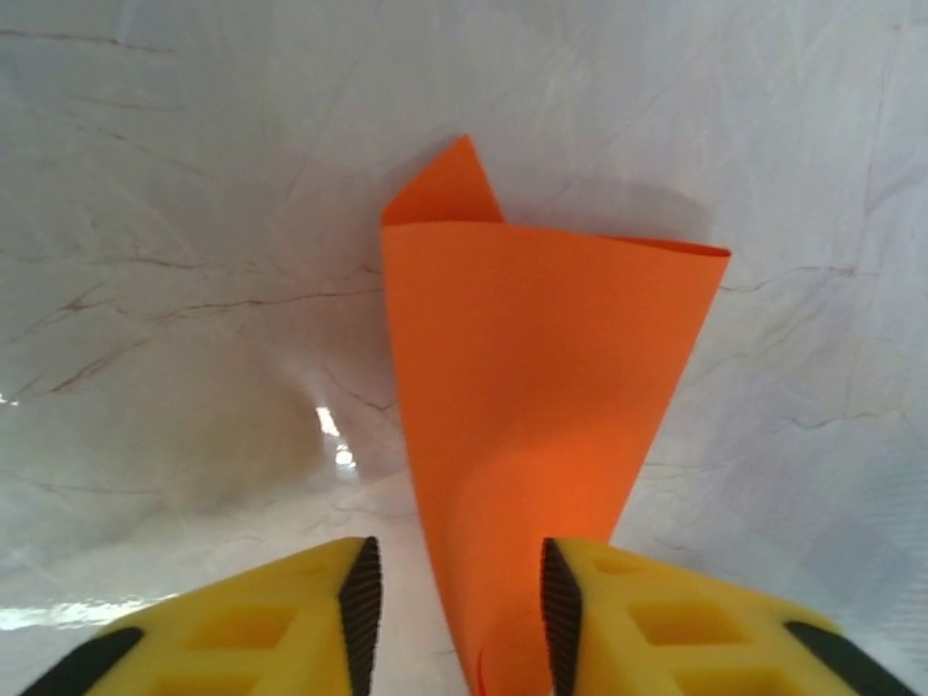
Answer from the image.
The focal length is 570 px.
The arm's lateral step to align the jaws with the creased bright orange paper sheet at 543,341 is 0.016 meters right.
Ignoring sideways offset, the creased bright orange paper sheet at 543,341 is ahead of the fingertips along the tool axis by 0.029 meters.
